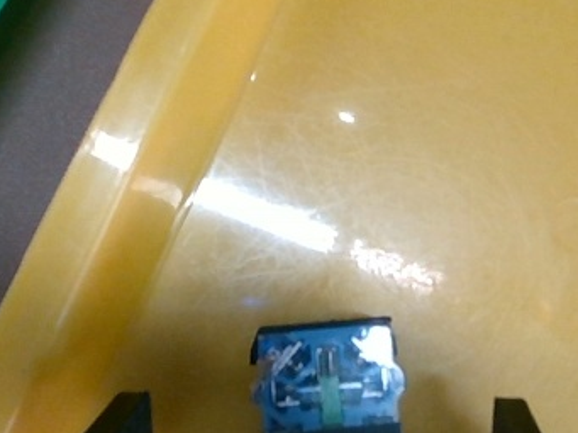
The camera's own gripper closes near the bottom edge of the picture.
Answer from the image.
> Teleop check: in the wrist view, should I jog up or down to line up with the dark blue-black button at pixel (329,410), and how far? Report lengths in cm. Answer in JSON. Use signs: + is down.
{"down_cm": -0.6}
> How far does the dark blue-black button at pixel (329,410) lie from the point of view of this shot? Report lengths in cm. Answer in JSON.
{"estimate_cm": 15.5}
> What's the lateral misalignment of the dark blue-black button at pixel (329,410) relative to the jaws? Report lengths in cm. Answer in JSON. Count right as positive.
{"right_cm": 0.1}
